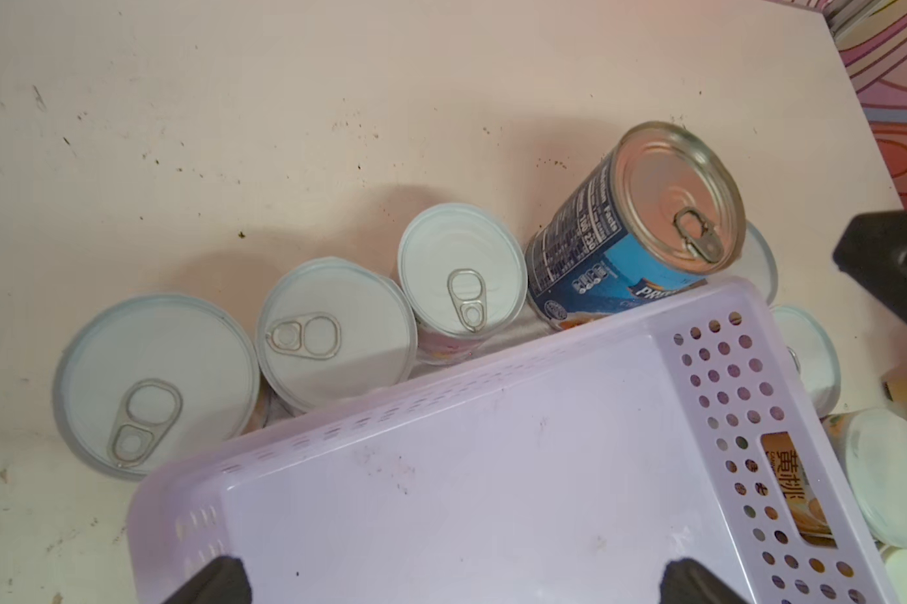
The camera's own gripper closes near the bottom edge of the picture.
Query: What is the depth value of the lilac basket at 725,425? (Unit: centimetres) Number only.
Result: 30.4
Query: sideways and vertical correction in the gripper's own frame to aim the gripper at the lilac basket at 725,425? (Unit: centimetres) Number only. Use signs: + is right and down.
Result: 19.0, 10.2
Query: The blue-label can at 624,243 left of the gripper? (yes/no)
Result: no
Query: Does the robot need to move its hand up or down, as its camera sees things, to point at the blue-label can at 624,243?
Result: up
